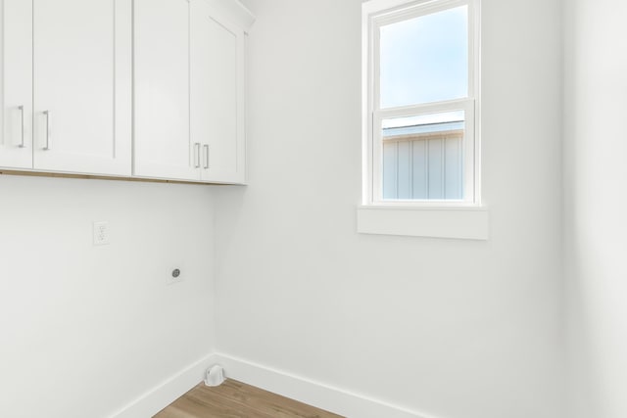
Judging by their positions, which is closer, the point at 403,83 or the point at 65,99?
the point at 65,99

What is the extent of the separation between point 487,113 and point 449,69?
0.34 metres

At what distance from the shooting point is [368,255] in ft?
5.61

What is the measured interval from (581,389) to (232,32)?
2393mm

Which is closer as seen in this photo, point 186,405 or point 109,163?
point 109,163

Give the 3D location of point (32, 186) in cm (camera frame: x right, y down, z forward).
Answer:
(-117, -9, 130)

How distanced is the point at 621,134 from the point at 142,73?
5.56ft

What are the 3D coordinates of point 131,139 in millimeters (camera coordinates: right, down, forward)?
(-785, -300, 1344)

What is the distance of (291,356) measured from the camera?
194 cm

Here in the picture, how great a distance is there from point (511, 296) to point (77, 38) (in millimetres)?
2060

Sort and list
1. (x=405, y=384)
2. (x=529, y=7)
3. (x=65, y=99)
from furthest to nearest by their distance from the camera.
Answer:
(x=405, y=384)
(x=529, y=7)
(x=65, y=99)

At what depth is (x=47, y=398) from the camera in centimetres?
136

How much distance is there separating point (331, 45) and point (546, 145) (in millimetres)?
1199

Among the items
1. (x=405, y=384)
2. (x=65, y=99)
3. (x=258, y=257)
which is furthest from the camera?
(x=258, y=257)

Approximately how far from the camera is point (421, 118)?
65.9 inches

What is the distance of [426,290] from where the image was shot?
1583 mm

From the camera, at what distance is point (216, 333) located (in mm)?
2232

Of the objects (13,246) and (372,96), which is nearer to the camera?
(13,246)

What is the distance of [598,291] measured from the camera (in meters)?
0.95

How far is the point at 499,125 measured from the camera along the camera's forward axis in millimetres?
1419

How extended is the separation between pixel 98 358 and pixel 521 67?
7.94 feet

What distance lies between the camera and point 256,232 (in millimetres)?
2037

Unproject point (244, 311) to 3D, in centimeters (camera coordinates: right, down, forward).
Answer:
(-47, 70, 211)
